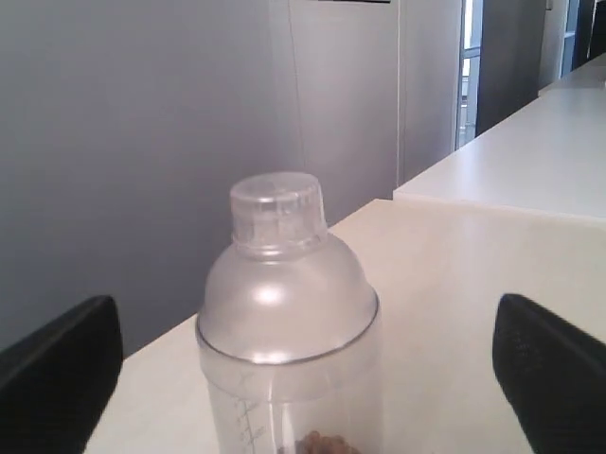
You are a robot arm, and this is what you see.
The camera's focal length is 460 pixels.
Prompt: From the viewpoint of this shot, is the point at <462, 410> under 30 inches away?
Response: Yes.

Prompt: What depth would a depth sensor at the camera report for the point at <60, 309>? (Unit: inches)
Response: 27.0

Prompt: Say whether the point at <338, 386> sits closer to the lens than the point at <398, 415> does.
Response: Yes.

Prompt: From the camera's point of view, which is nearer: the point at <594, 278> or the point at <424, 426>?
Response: point at <424, 426>

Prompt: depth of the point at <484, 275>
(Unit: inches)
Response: 22.4

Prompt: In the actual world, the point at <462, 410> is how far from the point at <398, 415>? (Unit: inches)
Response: 2.0

